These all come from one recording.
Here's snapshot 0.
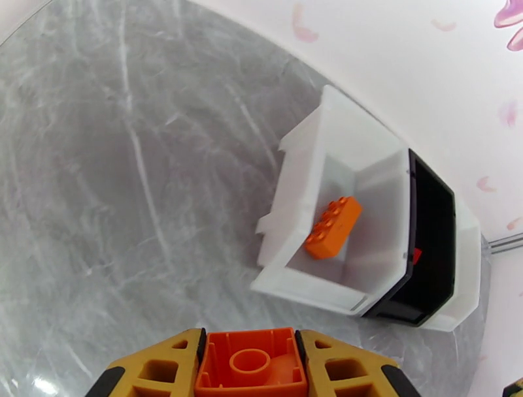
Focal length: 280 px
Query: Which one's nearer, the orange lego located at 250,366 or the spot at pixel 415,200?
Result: The orange lego located at 250,366
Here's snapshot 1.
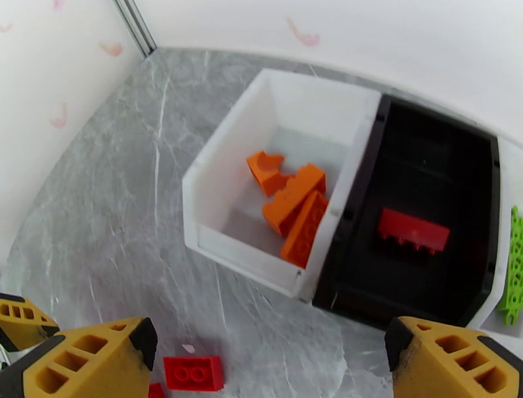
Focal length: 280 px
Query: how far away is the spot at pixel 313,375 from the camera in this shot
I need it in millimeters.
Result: About 192 mm
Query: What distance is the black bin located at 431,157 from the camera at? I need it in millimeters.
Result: About 231 mm
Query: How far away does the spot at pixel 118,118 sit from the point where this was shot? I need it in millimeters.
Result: About 406 mm
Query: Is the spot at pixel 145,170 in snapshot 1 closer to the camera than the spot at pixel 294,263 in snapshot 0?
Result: No
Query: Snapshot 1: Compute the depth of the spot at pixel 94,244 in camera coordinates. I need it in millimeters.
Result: About 295 mm
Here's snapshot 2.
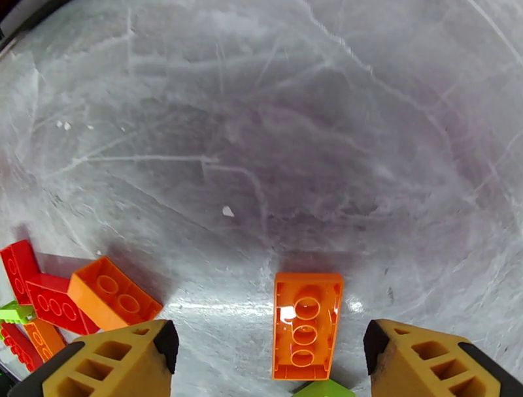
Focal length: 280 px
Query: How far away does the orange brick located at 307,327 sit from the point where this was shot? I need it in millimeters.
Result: About 127 mm
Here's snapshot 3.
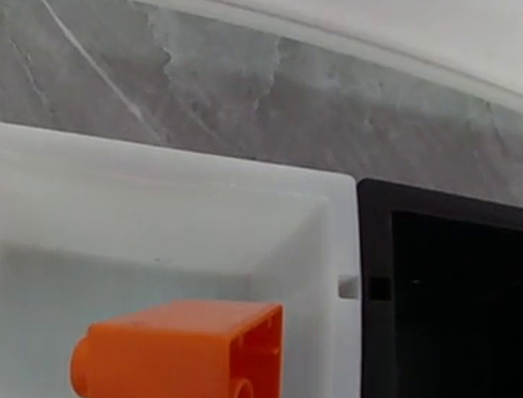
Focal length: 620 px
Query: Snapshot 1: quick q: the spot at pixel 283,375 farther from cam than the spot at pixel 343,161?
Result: No
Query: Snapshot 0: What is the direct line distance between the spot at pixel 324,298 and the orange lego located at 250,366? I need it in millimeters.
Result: About 153 mm
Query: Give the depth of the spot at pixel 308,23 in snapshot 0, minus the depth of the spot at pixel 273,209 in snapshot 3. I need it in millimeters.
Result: 121 mm
